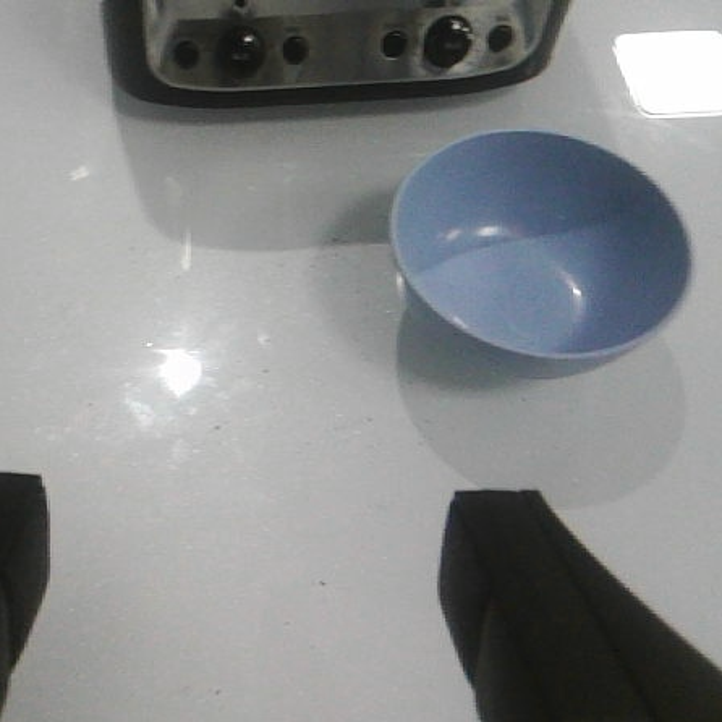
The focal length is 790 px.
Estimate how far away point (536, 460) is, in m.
0.364
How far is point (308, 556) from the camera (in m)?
0.341
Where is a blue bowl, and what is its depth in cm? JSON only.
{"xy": [533, 238], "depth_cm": 42.1}
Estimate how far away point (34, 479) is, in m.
0.108
